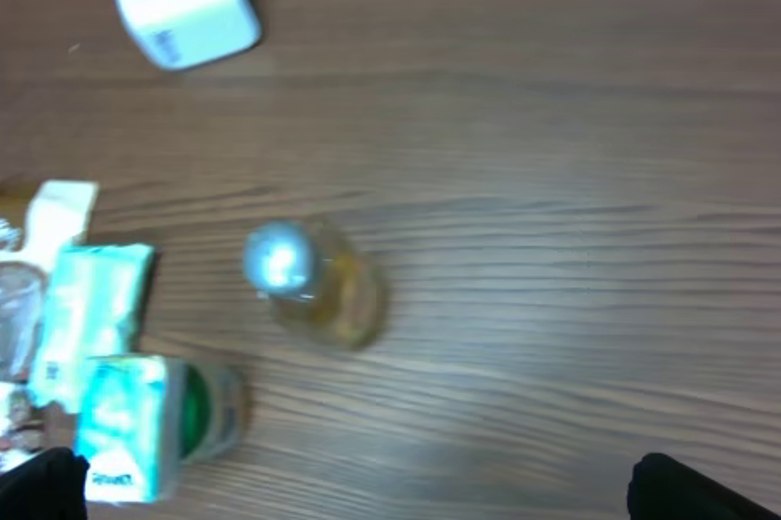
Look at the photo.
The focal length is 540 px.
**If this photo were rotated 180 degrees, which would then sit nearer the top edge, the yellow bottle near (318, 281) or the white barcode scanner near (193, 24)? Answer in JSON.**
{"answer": "the yellow bottle"}

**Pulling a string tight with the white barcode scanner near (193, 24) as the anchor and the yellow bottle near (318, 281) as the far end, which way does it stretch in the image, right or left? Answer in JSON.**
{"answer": "right"}

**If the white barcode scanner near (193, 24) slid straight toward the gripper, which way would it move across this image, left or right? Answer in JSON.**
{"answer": "right"}

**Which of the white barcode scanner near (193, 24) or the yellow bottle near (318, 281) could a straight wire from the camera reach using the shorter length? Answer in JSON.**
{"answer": "the yellow bottle"}

